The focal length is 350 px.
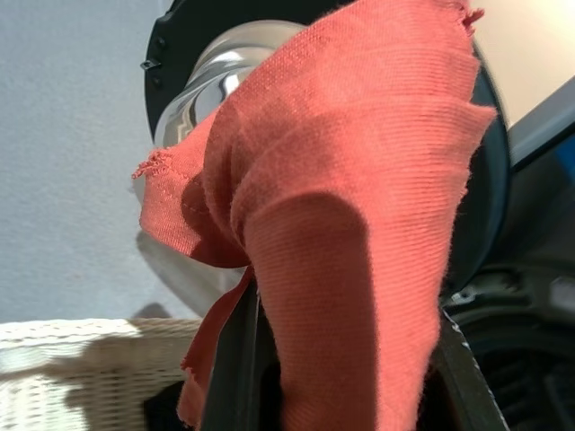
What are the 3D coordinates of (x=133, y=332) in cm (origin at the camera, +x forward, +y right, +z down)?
(28.2, -12.2, 9.2)

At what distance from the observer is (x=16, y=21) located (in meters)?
0.82

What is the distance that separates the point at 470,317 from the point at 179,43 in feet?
1.36

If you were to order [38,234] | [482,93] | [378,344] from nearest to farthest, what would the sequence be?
[378,344], [482,93], [38,234]

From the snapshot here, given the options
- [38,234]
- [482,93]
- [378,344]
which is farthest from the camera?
[38,234]

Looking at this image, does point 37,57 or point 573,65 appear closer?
point 573,65

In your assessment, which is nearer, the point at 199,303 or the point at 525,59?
the point at 525,59

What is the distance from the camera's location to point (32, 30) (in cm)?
82.4

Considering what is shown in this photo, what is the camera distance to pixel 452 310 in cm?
37.8

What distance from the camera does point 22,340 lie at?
24.4 centimetres

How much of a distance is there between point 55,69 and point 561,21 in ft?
3.05

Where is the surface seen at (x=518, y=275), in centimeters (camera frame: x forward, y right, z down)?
(32.1, 21.6, 5.3)

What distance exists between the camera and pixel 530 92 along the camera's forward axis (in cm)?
29.2

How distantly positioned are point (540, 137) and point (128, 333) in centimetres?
37.1

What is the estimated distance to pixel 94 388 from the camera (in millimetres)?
284

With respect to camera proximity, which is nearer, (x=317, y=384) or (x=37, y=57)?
(x=317, y=384)

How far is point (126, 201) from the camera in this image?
72.4 centimetres

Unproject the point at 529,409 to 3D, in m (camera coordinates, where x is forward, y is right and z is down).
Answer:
(0.344, 0.242, 0.190)

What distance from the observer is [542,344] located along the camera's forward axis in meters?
0.31

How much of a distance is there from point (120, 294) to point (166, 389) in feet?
1.23

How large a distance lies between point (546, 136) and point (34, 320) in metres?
0.71

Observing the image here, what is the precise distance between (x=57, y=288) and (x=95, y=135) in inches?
13.83

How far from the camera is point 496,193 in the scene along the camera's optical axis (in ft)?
0.88
